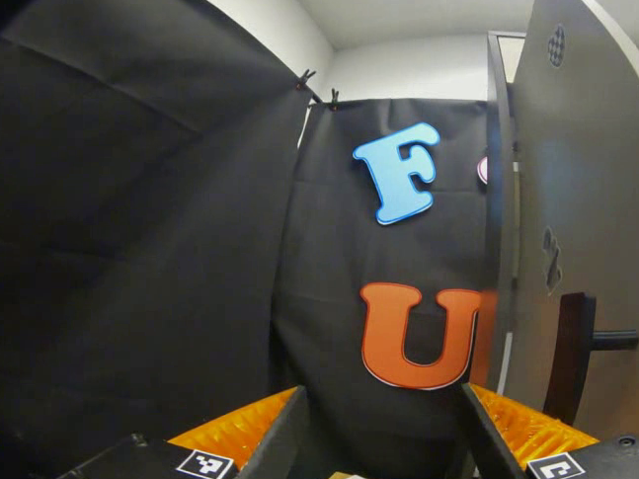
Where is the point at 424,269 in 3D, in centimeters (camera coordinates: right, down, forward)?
(20.9, 6.8, 60.5)

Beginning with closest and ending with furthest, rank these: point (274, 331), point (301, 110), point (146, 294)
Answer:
point (146, 294) → point (274, 331) → point (301, 110)

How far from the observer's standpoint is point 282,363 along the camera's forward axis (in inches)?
25.58

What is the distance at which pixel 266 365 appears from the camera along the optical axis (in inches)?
26.41

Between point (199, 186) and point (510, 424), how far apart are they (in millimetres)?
593

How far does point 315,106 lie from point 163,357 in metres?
0.779

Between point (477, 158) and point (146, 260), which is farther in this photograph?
point (477, 158)

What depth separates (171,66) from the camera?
440mm

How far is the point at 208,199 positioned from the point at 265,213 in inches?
6.07

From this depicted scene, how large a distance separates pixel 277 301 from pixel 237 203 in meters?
0.249

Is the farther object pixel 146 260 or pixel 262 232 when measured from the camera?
pixel 262 232

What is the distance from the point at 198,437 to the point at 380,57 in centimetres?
183.3

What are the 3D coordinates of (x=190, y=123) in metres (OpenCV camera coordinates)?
(-0.251, -0.238, 0.516)

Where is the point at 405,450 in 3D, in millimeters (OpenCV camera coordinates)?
(147, 499, 501)

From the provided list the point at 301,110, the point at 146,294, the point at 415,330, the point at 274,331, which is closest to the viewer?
the point at 146,294

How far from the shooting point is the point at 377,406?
0.548 m

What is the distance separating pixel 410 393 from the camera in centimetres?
53.2

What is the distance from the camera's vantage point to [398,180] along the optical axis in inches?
26.73

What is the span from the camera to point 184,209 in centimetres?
53.2

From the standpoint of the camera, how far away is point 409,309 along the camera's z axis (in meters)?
0.588

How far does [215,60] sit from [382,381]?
0.802 m

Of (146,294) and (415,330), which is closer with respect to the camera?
(146,294)

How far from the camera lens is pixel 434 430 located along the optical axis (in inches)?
19.41
